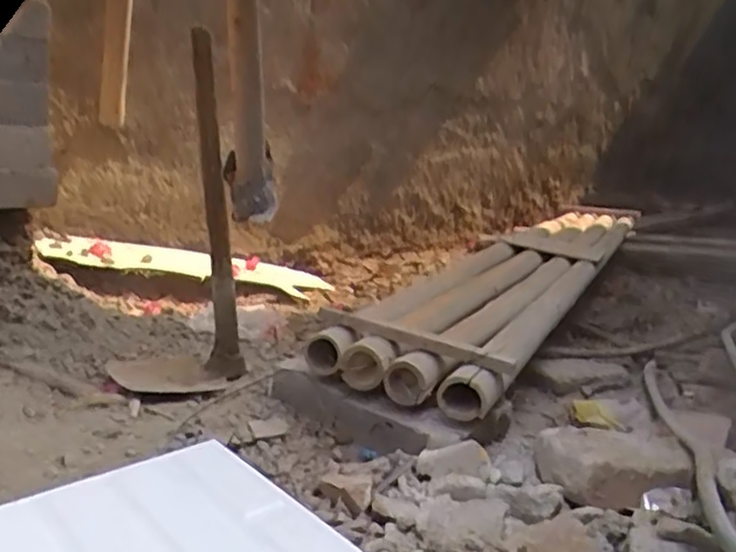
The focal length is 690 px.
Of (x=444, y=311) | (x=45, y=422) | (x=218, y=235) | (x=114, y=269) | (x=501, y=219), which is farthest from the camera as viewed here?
(x=501, y=219)

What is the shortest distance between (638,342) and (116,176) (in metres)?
1.41

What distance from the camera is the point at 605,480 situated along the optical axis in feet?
2.96

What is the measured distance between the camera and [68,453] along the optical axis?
36.22 inches

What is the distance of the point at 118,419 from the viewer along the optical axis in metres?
1.04

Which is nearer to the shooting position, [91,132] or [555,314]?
[555,314]

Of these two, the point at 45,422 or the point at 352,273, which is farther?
the point at 352,273

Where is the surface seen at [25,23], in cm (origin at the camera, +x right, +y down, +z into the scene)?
(-55.4, -40.7, 112.1)

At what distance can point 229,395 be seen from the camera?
1.19m

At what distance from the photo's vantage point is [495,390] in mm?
1076

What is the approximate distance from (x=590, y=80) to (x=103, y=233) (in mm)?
1595

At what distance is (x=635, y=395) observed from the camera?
4.495 feet

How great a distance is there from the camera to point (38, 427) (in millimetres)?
966

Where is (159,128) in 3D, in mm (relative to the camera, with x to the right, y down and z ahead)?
(-545, -388, 1817)

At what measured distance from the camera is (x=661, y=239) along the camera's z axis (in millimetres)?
2736

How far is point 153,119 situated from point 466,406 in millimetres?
1208

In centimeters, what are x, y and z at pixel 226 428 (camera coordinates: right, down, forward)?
(-21.9, 23.6, 107.3)

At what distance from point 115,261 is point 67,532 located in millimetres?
1100

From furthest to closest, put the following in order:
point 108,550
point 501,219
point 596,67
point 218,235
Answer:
point 501,219, point 596,67, point 218,235, point 108,550

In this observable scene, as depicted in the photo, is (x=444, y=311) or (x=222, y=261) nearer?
(x=222, y=261)

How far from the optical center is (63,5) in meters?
1.57

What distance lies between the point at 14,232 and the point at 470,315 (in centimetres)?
85.3

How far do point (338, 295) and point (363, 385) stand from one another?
93.3cm
